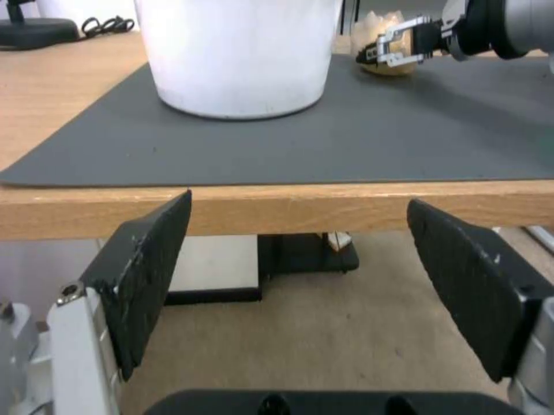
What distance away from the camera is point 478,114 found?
31.1 centimetres

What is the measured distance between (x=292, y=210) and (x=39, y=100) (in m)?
0.32

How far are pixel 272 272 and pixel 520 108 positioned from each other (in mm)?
991

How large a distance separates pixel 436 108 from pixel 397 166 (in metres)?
0.15

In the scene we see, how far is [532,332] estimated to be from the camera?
74 mm

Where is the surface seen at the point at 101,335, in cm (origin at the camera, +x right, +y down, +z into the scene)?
(-4.6, 2.5, 7.3)

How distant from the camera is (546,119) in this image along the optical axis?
311 millimetres

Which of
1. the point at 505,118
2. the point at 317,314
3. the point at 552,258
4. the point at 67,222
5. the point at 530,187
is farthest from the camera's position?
the point at 552,258

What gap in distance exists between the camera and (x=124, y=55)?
497 millimetres

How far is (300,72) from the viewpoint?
269 millimetres

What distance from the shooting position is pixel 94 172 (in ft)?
0.65

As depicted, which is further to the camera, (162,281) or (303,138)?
(303,138)

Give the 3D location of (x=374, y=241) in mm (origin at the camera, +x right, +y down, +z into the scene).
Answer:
(502, 129, 1441)

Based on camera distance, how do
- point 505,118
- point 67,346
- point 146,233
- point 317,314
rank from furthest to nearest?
1. point 317,314
2. point 505,118
3. point 146,233
4. point 67,346

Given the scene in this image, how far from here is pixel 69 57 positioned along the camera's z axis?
1.541 ft

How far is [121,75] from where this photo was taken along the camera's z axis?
391 millimetres

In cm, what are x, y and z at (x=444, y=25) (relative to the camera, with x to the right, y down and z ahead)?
(20.3, -16.6, 33.5)

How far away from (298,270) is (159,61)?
3.439 ft

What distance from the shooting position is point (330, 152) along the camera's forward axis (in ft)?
0.76

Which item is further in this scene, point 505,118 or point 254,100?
point 505,118

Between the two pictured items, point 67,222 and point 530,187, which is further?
point 530,187

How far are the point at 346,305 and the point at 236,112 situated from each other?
0.99 metres

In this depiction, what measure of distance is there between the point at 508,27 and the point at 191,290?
3.616 feet
